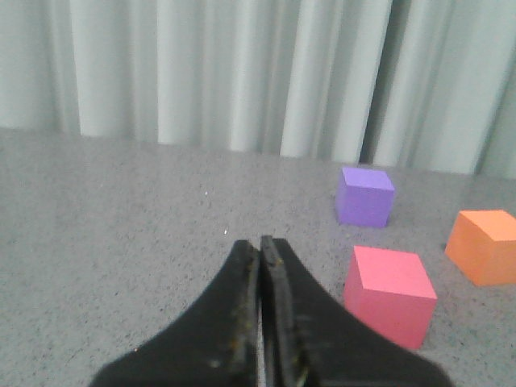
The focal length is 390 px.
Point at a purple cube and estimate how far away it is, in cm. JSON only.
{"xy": [364, 197], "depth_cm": 50.5}
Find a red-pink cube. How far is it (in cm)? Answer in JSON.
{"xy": [389, 293], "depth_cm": 32.2}
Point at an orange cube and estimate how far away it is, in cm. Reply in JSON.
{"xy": [480, 246], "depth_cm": 42.6}
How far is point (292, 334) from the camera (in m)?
0.073
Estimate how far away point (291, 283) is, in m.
0.090
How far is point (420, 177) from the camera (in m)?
0.688
